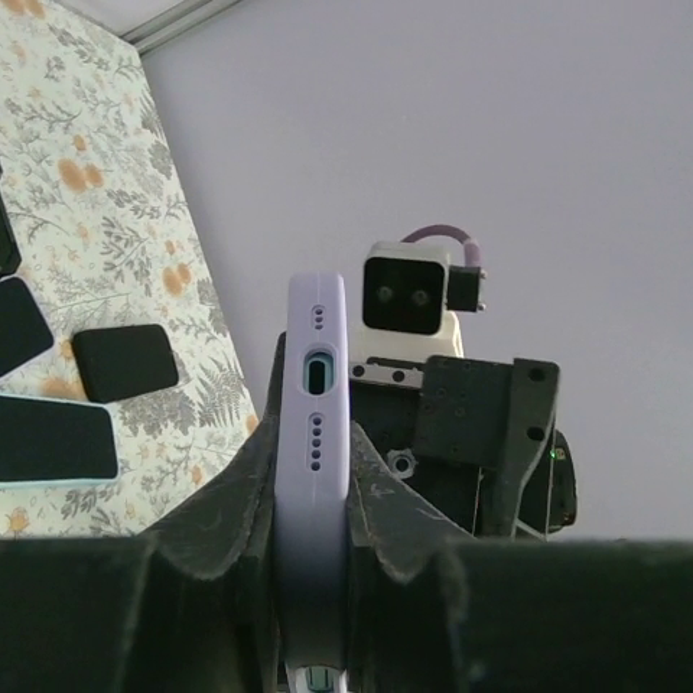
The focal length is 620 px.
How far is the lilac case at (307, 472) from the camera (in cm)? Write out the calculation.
Physical span ≈ 1.1 cm
Endpoints: (276, 472), (348, 472)
Span in the image = 348 - 276 = 72 px
Distance from the camera = focal length × physical span / span in the image = 620 × 1.1 / 72 = 9.5 cm
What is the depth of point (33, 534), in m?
0.510
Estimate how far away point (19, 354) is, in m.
0.519
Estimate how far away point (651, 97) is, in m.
0.729
